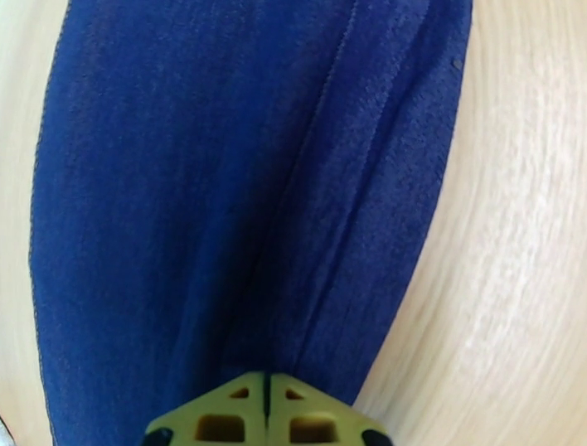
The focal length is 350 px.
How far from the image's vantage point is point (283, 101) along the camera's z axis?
0.101 m

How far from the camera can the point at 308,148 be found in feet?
0.328

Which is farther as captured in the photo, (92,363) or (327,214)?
(92,363)

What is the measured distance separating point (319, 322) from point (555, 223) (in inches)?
3.14

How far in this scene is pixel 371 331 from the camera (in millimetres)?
99

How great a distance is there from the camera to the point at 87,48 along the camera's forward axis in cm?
12.9

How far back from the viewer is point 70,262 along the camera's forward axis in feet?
0.456

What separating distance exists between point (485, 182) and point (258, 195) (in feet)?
0.226

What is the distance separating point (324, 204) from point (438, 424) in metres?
0.085

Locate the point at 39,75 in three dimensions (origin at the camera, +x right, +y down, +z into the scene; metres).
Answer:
(-0.154, -0.091, 0.153)

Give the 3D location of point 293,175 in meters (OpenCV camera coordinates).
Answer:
(0.000, -0.014, 0.102)

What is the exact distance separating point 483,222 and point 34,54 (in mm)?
258

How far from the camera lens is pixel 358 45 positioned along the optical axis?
0.092 meters

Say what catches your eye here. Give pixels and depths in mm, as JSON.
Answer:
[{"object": "trousers", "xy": [208, 171], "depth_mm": 113}]

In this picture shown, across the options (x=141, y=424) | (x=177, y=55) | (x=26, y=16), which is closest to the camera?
(x=177, y=55)

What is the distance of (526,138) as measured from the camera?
82mm

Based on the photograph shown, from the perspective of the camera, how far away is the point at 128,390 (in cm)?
13.5

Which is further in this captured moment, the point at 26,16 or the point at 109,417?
the point at 26,16
